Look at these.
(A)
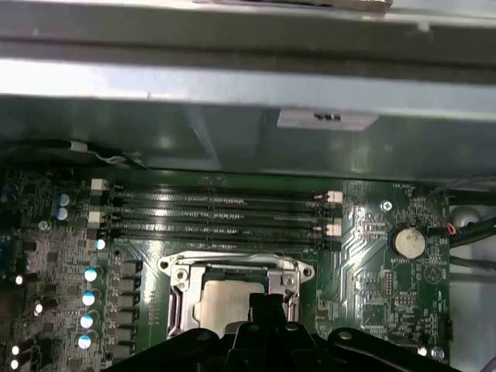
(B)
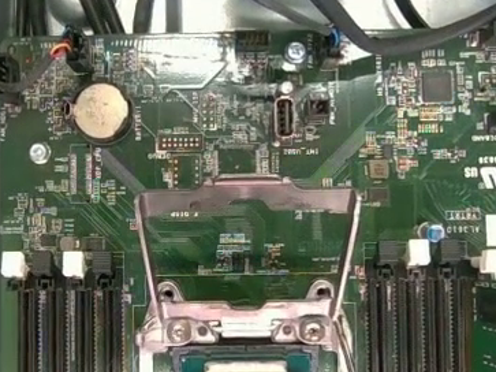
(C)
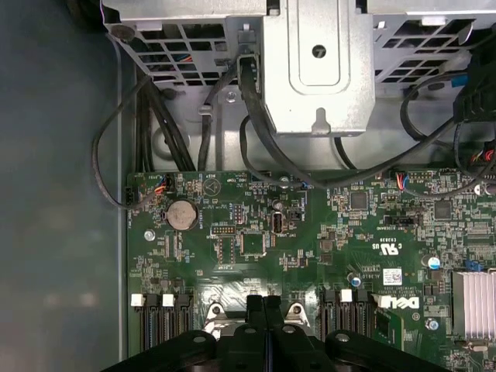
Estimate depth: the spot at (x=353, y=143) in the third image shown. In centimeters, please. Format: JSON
{"value_cm": 22.7}
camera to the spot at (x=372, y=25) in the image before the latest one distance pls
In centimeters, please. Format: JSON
{"value_cm": 21.9}
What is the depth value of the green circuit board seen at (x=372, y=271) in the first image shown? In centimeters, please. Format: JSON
{"value_cm": 20.3}
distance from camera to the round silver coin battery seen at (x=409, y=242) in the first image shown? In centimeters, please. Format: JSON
{"value_cm": 19.9}
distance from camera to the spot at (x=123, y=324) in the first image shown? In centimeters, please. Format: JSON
{"value_cm": 19.5}
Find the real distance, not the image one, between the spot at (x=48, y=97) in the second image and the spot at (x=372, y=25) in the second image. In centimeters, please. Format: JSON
{"value_cm": 12.8}
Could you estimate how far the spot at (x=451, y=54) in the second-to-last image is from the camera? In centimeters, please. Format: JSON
{"value_cm": 20.5}
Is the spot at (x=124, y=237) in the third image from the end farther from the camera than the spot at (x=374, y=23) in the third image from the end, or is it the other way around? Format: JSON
{"value": "spot at (x=124, y=237) in the third image from the end"}
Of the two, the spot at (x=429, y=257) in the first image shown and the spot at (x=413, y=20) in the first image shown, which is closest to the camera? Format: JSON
{"value": "spot at (x=413, y=20) in the first image shown"}
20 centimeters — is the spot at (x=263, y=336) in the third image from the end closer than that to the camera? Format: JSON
{"value": true}
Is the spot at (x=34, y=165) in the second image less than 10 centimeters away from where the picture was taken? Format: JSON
{"value": false}
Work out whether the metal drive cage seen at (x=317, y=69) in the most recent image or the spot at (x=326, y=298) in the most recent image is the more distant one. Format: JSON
{"value": "spot at (x=326, y=298) in the most recent image"}
